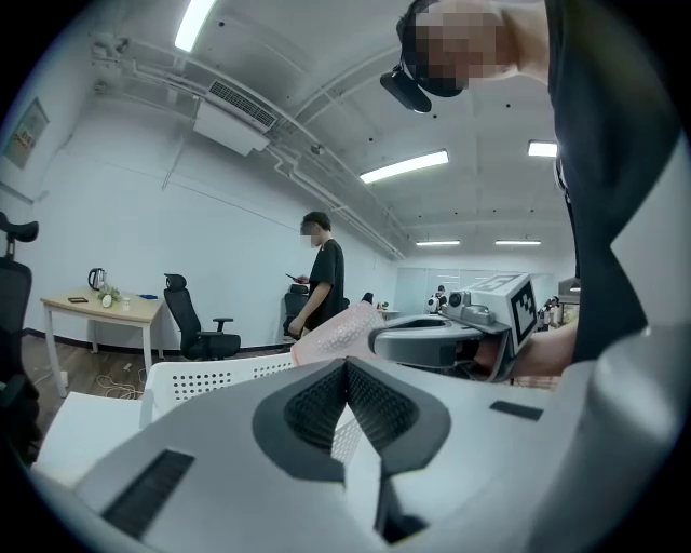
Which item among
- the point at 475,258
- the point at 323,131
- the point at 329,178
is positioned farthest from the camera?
the point at 475,258

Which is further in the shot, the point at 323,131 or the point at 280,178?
the point at 280,178

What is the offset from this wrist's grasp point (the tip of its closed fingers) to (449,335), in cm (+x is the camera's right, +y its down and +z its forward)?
(8.6, -0.1, 1.7)

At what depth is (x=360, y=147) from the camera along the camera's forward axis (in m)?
2.42

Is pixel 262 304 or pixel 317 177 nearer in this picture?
pixel 262 304

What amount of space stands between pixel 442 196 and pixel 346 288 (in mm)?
3308

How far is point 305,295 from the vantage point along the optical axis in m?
2.85

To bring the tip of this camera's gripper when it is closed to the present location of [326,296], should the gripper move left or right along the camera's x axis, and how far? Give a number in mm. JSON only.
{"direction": "left", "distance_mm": 129}

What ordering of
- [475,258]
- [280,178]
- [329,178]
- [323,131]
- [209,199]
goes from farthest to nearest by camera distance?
[475,258] > [329,178] > [280,178] > [323,131] > [209,199]

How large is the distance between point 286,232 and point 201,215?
135.7 cm

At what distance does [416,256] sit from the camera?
5.67 meters

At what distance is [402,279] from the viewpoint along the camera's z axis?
577.6 centimetres

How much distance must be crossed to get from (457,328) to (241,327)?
2.70 m

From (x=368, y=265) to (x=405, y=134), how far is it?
3293 mm

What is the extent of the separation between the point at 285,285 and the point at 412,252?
481.6 centimetres

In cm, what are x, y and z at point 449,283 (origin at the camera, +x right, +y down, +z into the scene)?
(340.3, 19.7, 475.9)

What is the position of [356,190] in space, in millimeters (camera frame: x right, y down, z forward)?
(288, -2063, 3595)

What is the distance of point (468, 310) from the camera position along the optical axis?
0.15 meters

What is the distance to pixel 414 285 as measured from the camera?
545.6cm

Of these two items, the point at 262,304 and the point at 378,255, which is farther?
the point at 378,255

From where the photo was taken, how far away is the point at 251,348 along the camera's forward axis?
224.4cm

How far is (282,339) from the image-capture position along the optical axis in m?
2.69

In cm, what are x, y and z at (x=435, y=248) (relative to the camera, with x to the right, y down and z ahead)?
(321.8, -101.1, 529.7)

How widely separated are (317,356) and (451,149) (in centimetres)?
348.3

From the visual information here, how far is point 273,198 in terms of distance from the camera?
8.003 feet

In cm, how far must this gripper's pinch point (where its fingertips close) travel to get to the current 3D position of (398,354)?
5.2

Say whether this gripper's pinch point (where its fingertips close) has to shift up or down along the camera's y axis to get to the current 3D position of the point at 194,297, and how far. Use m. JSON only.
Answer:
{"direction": "down", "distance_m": 0.205}
